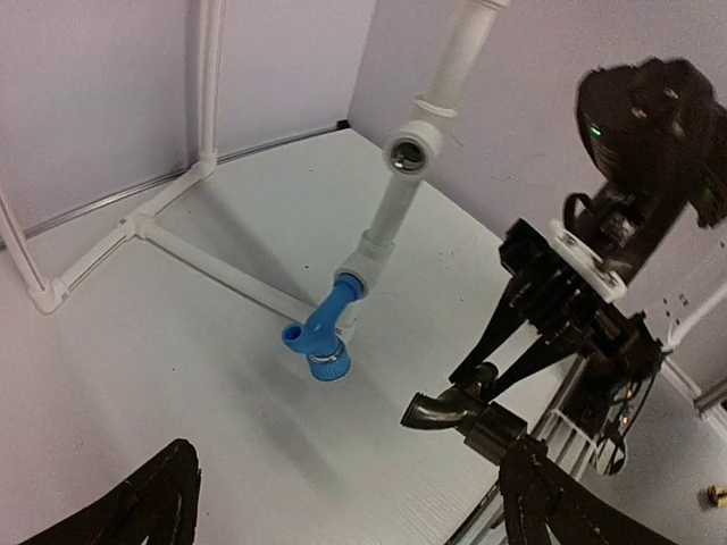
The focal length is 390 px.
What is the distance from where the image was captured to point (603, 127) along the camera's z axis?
6.27 inches

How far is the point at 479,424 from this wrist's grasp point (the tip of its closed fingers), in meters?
0.13

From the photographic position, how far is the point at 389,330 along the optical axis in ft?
1.73

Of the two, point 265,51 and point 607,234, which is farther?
point 265,51

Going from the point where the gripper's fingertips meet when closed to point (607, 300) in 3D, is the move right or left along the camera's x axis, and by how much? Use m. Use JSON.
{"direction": "right", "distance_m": 0.135}

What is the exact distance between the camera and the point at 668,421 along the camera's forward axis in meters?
0.49

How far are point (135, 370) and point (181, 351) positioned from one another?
0.207 feet

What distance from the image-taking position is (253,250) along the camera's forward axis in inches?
22.58

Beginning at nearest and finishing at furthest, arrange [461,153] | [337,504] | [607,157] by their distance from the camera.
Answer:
[607,157]
[337,504]
[461,153]

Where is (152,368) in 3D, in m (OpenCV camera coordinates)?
(-0.242, 0.123, 0.411)

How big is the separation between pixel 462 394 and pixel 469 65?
0.707 feet

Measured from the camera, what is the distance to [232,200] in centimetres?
64.1

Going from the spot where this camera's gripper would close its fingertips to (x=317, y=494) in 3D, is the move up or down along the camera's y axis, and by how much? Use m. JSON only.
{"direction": "down", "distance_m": 0.190}

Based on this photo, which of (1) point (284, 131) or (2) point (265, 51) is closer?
(2) point (265, 51)

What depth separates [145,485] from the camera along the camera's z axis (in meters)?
0.07

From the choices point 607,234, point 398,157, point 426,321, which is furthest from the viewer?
point 426,321

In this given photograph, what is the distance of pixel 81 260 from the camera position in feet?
1.50

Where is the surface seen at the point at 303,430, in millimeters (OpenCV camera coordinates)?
(-56, 186, 406)

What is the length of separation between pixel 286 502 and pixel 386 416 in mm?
157

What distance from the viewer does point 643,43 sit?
1.345 ft

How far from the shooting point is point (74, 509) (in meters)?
0.27

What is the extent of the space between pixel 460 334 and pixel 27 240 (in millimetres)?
714

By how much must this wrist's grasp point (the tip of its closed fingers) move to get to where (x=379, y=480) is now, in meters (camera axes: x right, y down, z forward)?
(0.028, 0.186, 0.288)

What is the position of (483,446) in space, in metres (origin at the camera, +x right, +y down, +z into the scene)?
(0.074, 0.103, 0.195)

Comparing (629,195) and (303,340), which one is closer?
(629,195)

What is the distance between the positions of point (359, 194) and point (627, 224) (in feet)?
1.87

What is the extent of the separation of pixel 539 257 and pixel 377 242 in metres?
0.18
